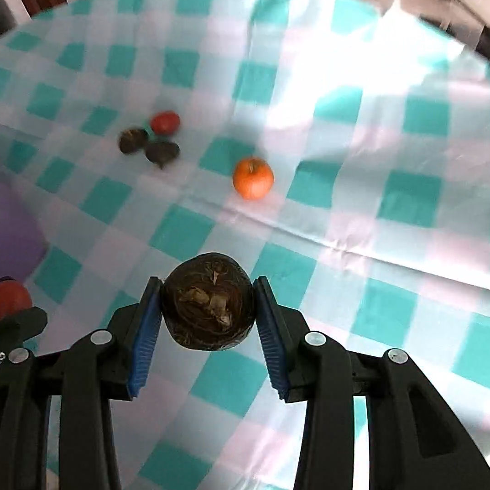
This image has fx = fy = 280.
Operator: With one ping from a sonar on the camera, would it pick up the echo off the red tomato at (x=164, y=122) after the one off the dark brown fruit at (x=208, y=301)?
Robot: yes
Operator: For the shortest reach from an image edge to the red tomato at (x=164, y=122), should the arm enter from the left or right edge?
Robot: left
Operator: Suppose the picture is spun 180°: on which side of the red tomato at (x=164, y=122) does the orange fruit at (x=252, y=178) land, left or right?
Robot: left
